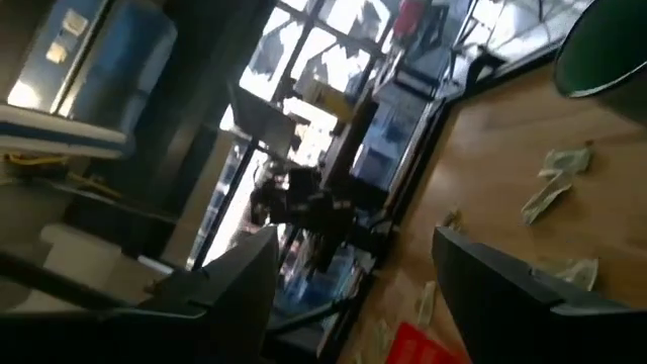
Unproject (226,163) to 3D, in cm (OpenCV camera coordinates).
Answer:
(-79.0, -16.2, 258.9)

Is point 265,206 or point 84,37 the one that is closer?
point 265,206

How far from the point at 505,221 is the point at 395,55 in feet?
4.82

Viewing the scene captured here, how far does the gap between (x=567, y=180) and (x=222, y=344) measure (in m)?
0.38

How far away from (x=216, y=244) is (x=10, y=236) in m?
1.25

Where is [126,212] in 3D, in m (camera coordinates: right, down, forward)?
(-1.567, 0.224, 2.558)

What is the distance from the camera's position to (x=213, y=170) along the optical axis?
8.486 feet

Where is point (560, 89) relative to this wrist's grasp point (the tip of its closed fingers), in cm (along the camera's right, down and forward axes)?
(17.3, -9.3, 14.8)

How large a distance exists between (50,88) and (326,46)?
1.86 metres

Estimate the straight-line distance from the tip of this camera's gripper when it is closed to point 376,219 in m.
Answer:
0.65

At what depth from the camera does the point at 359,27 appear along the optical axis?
7.981 ft

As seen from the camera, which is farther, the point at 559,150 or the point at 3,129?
the point at 3,129

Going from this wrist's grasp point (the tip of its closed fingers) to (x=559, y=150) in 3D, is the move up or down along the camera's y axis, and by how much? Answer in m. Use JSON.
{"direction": "up", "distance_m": 0.057}

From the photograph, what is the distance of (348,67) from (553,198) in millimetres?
2333

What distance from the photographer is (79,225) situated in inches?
99.49

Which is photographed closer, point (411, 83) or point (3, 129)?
point (3, 129)

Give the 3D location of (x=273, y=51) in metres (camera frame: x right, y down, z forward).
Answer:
(-0.423, -1.035, 2.565)

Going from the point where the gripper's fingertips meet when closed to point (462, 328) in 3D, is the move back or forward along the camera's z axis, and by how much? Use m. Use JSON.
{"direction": "back", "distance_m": 0.021}

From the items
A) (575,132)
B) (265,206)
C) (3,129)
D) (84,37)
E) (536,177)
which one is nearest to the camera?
(575,132)

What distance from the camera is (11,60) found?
190.1 centimetres

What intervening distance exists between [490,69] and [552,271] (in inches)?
15.15

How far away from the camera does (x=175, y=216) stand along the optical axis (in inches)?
101.44

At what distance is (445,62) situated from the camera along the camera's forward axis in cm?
192.9

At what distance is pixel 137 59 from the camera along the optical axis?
8.008 ft

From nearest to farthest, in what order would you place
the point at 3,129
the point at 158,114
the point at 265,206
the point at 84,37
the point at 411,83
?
the point at 265,206
the point at 3,129
the point at 411,83
the point at 84,37
the point at 158,114

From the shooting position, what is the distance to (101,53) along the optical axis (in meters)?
2.26

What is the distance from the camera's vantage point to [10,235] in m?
2.06
